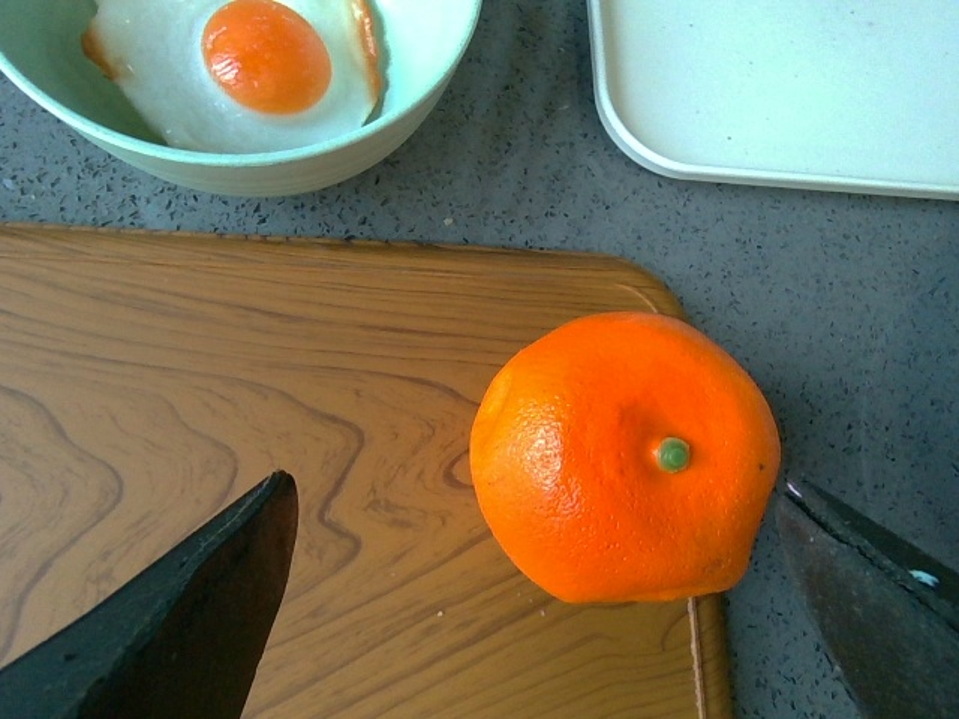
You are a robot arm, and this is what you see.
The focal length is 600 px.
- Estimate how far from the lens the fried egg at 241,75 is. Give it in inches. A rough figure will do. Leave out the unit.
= 7
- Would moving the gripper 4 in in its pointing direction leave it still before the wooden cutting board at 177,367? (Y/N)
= N
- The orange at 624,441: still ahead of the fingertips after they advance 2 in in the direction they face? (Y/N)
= N
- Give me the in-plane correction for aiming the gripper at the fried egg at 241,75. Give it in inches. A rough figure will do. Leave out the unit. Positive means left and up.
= [3, 2]
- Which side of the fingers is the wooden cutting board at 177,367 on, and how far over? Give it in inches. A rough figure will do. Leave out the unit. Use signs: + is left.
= 4
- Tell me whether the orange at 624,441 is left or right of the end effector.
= right
